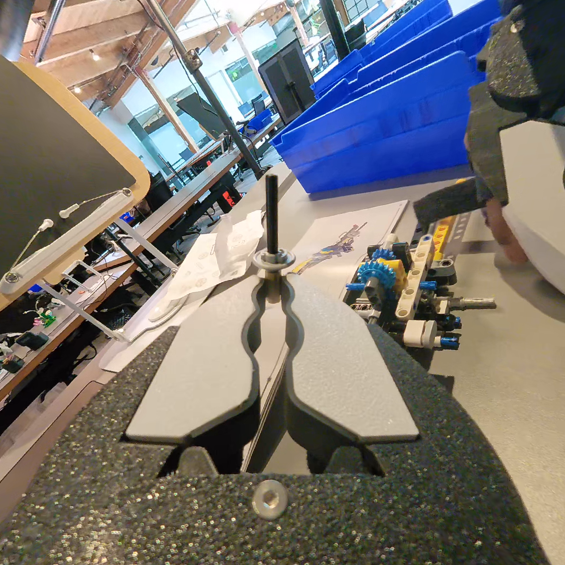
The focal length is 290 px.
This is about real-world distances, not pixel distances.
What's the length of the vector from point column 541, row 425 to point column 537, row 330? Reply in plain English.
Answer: Roughly 5.4 cm.
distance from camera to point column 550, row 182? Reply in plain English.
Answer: Estimated at 15.0 cm.
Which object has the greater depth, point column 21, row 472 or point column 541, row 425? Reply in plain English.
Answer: The more distant is point column 21, row 472.
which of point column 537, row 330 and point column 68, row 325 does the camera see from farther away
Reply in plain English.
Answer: Point column 68, row 325 is further.
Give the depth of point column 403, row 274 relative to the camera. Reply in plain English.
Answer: 17.6 cm from the camera.
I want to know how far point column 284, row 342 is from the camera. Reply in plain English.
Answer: It's about 19.7 cm away.
